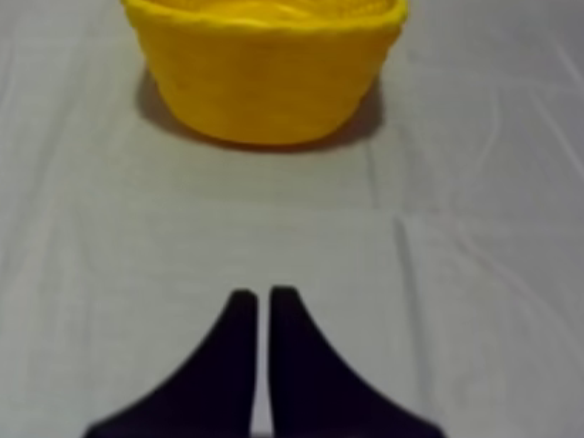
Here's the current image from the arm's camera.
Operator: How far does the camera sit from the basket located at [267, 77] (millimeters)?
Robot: 313 millimeters.
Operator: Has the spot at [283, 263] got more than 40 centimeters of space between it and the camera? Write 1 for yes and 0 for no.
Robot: 0
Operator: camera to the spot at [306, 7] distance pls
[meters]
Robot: 0.48 meters.
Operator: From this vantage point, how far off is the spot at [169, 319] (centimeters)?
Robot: 28 centimeters.
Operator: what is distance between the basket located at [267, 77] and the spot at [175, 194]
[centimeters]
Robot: 9 centimeters.
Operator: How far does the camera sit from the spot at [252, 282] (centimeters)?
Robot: 31 centimeters.
